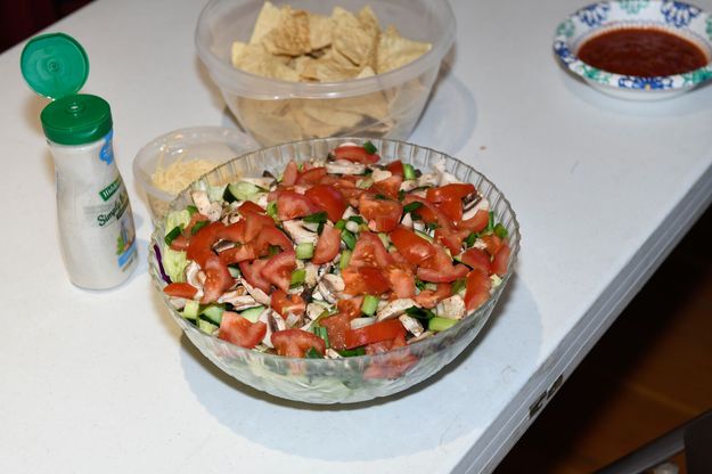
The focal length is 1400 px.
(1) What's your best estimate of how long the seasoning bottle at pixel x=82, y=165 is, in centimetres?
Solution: 20.0
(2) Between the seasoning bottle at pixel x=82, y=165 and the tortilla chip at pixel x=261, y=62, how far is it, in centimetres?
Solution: 24.9
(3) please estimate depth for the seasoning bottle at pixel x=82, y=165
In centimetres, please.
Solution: 104.8
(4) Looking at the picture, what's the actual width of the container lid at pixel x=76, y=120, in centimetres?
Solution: 5.1
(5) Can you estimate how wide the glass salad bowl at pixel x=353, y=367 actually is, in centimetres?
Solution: 23.6
